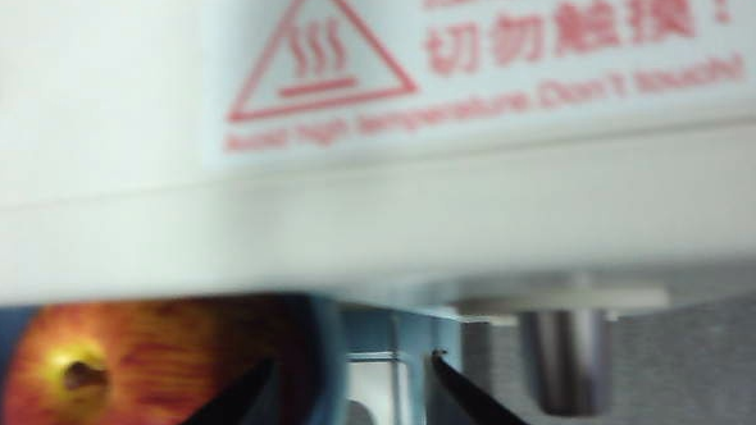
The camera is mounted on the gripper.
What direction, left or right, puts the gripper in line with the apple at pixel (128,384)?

Left.

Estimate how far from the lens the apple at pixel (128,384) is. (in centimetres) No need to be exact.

12 cm.

